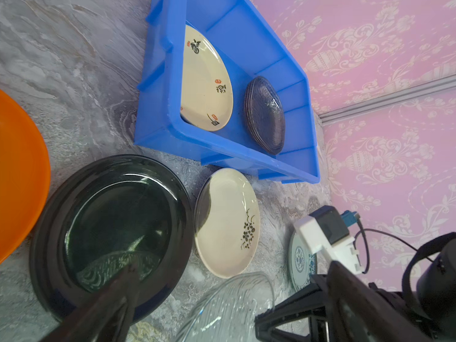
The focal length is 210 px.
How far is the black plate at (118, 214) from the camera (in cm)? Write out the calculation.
Physical span ≈ 14.7 cm
Opposite edges: (34, 235), (192, 240)
Apparent span = √((192 − 34)² + (240 − 235)²) = 158 px
Depth = focal length × physical span ÷ apparent span = 210 × 14.7 ÷ 158 = 19.5 cm
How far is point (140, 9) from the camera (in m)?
0.282
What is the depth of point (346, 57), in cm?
61.5
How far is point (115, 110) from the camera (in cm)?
23.1
